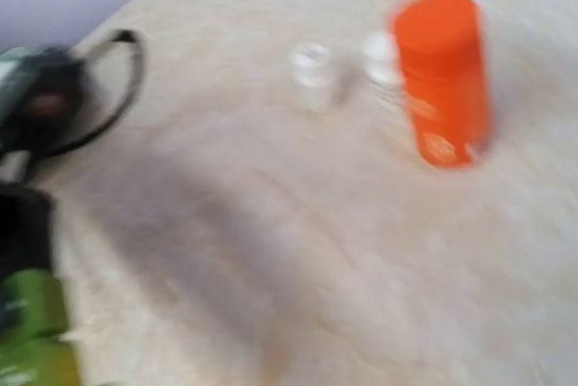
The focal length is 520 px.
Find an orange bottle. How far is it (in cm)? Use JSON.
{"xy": [438, 36], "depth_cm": 25.4}
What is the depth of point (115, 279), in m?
0.40
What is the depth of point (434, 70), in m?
0.26
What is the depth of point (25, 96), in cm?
22.1
